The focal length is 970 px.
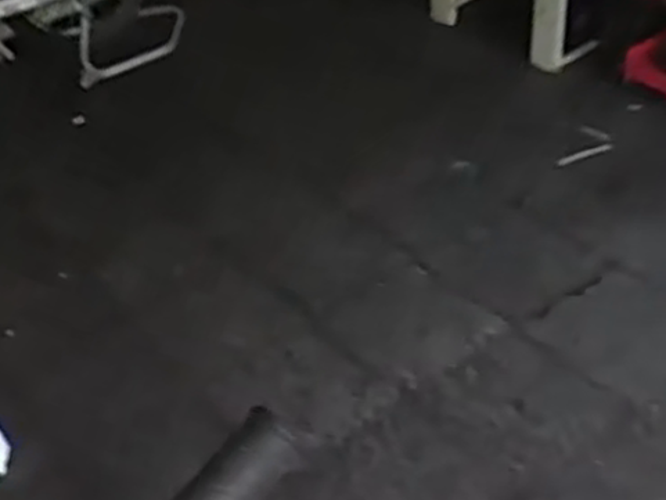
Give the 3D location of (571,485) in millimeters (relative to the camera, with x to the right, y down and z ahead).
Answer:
(403, 400, 1655)

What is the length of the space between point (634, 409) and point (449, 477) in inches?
14.13

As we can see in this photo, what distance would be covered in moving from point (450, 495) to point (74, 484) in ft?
2.212

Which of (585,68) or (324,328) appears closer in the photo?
(324,328)

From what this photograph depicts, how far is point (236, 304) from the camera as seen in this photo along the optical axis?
190.2 cm

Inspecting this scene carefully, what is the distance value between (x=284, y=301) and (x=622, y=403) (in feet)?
2.156

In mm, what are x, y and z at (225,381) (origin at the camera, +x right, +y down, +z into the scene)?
(-213, 260, 1900)

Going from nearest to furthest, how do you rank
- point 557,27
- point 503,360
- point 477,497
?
point 477,497
point 503,360
point 557,27

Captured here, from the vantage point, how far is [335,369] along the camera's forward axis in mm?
1874

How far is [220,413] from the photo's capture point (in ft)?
5.737

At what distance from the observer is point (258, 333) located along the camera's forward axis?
1911 mm

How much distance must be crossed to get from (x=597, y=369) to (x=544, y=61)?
105.7 cm

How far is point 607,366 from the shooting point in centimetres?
181.5

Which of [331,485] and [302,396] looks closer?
[331,485]

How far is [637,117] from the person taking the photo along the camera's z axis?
7.535 feet

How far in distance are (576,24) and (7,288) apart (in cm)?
155.5

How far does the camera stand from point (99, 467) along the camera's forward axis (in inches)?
67.81

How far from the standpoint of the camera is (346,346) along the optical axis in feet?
6.226

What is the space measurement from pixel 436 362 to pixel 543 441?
26.0 cm

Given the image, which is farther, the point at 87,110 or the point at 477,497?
the point at 87,110

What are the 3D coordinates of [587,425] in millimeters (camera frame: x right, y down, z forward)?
(449, 312, 1730)

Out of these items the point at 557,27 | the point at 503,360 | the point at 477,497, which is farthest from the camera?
the point at 557,27

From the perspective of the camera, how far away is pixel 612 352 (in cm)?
184.4
